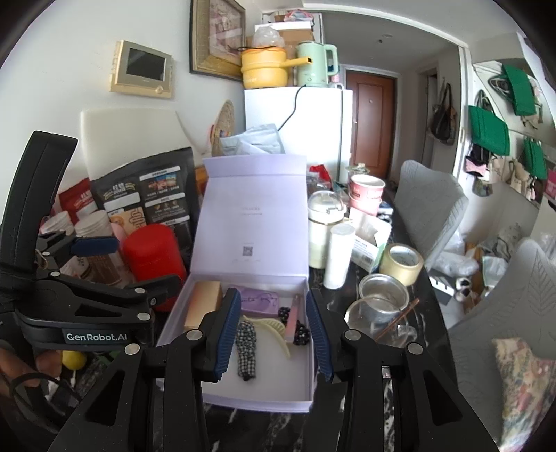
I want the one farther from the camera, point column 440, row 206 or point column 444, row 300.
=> Point column 444, row 300
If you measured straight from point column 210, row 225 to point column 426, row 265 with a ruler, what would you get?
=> 57.1 cm
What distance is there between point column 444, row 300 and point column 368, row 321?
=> 144.2 cm
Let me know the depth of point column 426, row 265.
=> 48.8 cm
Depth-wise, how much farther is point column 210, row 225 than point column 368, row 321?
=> 16.5 cm
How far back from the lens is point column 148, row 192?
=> 36.6 cm
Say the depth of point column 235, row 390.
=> 24.9 cm
